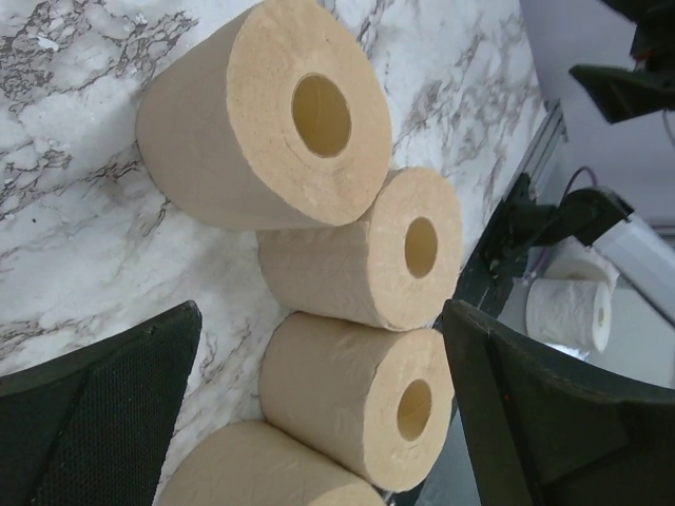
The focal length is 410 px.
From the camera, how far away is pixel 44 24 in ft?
0.687

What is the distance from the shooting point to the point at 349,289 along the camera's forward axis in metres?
0.250

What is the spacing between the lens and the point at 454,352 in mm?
137

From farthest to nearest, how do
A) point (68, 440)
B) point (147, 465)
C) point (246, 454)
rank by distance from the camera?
1. point (246, 454)
2. point (147, 465)
3. point (68, 440)

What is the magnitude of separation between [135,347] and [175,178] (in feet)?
0.487

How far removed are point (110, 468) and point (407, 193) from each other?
0.212 metres

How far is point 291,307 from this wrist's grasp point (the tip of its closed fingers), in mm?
170

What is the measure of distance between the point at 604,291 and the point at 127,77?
70.0 cm

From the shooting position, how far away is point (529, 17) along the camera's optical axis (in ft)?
2.225

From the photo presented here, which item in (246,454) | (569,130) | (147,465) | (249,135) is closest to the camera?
(147,465)

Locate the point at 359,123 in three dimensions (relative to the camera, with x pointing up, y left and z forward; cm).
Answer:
(7.4, -1.0, 22.6)

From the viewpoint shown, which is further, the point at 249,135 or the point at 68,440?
the point at 249,135

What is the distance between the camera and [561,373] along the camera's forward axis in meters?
0.080

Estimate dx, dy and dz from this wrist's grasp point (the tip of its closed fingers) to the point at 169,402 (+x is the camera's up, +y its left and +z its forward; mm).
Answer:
(-24, 43, -28)

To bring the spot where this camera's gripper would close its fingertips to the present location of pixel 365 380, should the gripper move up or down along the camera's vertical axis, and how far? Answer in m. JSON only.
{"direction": "down", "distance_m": 0.054}

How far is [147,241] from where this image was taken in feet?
0.820

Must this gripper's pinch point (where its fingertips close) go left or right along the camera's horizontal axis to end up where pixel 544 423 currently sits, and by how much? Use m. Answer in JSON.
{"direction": "right", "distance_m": 0.046}

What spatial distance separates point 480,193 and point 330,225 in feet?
1.341

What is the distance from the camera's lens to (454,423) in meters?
0.524

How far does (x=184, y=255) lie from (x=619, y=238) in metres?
0.512

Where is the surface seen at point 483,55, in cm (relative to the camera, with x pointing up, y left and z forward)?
(27.6, -19.3, 55.7)

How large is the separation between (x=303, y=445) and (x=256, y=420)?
0.173 ft

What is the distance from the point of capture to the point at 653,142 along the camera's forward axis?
0.726 meters

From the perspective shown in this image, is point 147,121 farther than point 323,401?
No

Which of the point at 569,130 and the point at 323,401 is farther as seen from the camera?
the point at 569,130

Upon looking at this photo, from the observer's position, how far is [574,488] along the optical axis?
7.1cm

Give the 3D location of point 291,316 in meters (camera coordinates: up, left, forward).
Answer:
(-0.046, 0.039, 0.325)
